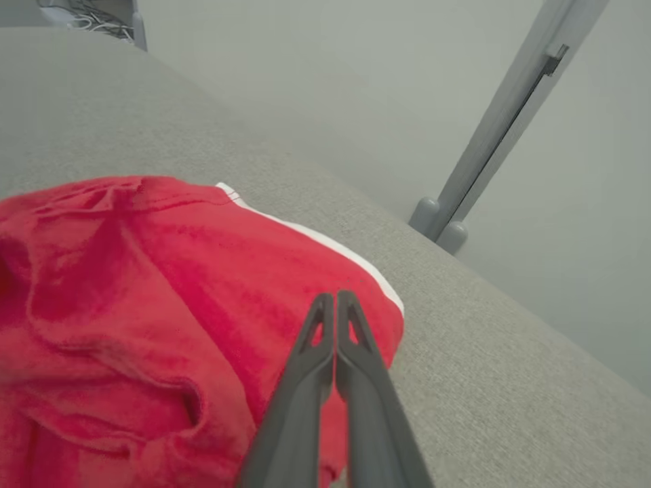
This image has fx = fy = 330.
The point at [442, 387] appears at a camera distance of 18.7 centimeters.
Along the camera's viewing axis, the point at [576, 128] is 41.4 centimeters out.
The depth of the point at [635, 361] is 45.2 centimeters.
The point at [55, 271] appears at a camera distance of 11.9 centimeters.
Seen from the camera, the point at [489, 213] lies at a depth of 52.8 centimeters.
